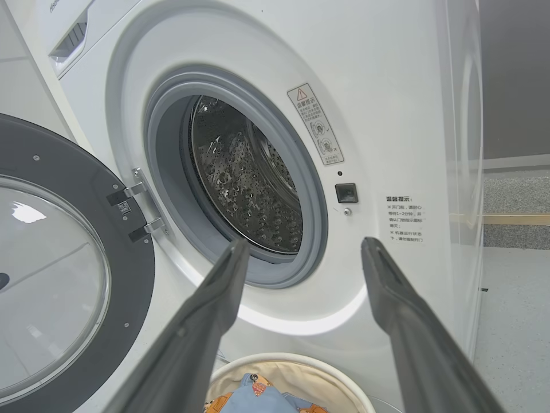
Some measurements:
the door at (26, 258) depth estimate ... 0.434 metres
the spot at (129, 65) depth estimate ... 0.417 metres
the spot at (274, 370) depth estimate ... 0.477 metres
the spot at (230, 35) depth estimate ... 0.292 metres
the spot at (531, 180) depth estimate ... 0.829 metres
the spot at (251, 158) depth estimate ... 0.789 metres
